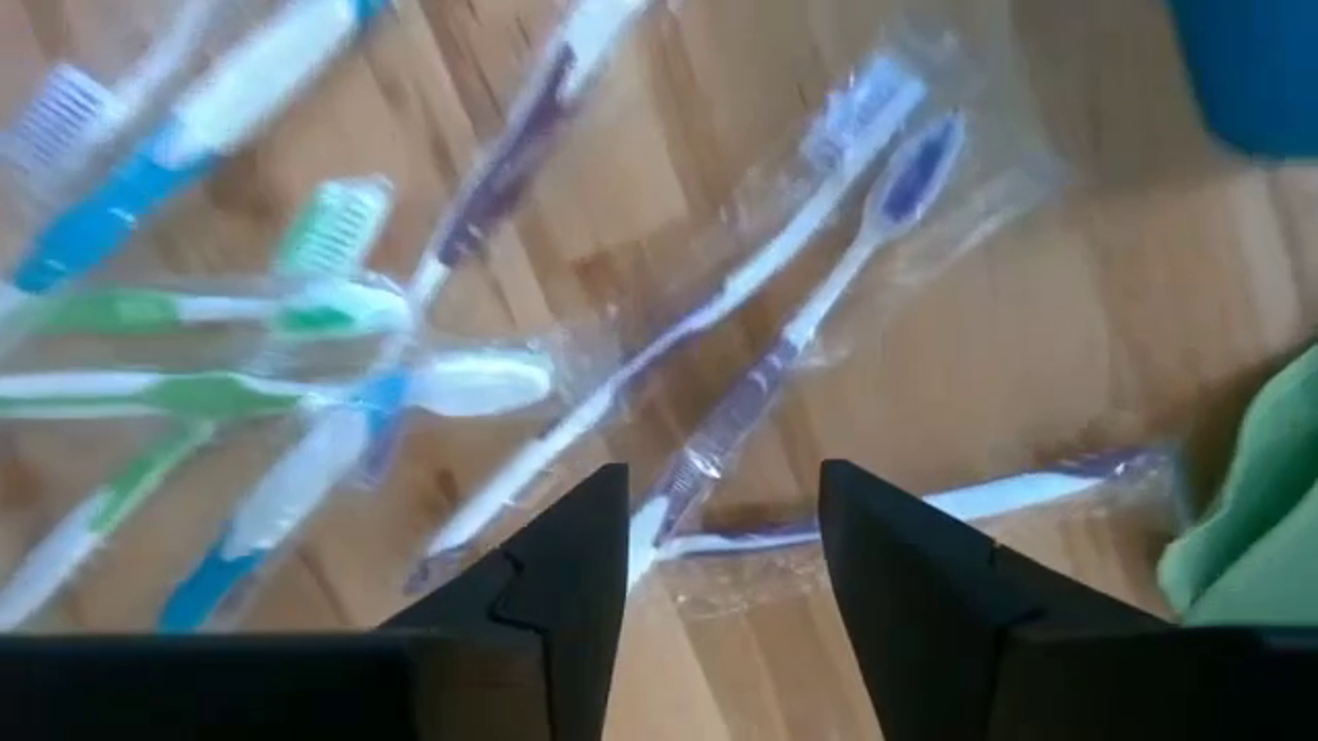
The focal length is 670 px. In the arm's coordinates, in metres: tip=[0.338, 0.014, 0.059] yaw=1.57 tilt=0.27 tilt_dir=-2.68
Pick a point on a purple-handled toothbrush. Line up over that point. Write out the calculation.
Purple-handled toothbrush: pixel (767, 387)
Spot straight below the gripper: (743, 418)
Error right in the image ≈ 0.006 m
Error up in the image ≈ 0.008 m
Image right, in the arm's axes = (cos(yaw), sin(yaw)) = (cos(1.57), sin(1.57)) = (0.001, 1.000)
Image up, in the arm's axes = (-sin(yaw), cos(yaw)) = (-1.000, 0.001)
Move = error right · image right + error up · image up = 0.006 · (0.001, 1.000) + 0.008 · (-1.000, 0.001) = (-0.008, 0.006) m
New position = tip + move = (0.338, 0.014) + (-0.008, 0.006) = (0.330, 0.020) m
Distance to move = √((-0.008)² + 0.006²) = 0.010 m
Lined up before moving (within 0.02 m)? 0.010 < 0.02, so yes
